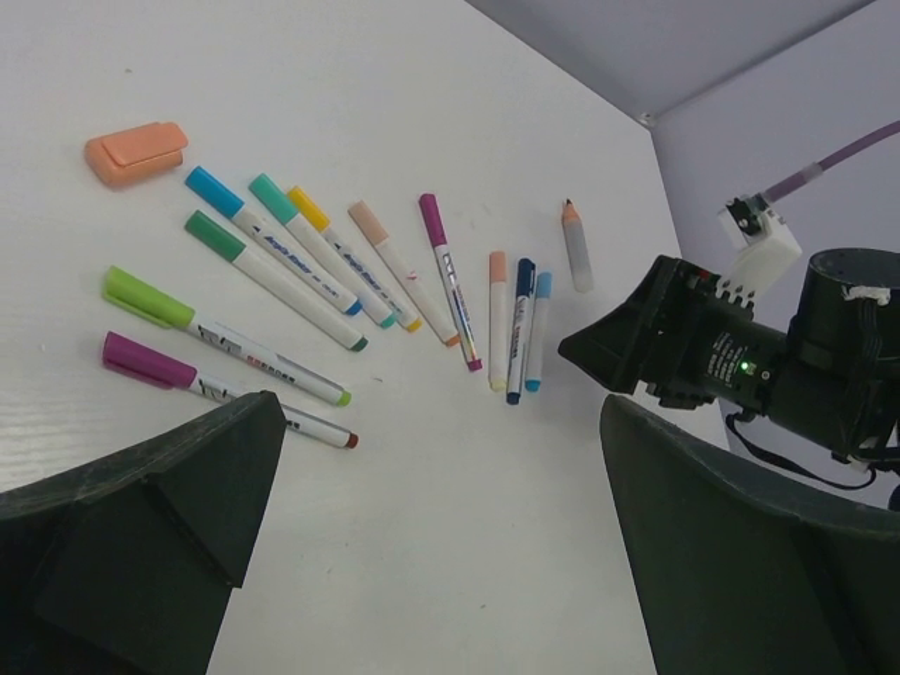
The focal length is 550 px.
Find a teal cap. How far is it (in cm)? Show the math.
Location: (263, 186)
Endpoints: (255, 179), (291, 218)
Size in pixels = √((291 - 255)² + (218 - 179)²) = 53 px
Real size ≈ 3.0 cm
Distance = focal length × real size / size in pixels = 550 × 3.0 / 53 = 31.1 cm
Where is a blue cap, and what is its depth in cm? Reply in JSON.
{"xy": [201, 182], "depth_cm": 29.6}
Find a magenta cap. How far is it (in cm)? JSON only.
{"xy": [127, 357], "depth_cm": 24.6}
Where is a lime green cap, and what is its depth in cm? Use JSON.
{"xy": [127, 291], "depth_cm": 25.4}
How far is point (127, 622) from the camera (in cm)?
8.3
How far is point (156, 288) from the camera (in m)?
0.263
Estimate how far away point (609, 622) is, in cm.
46.4
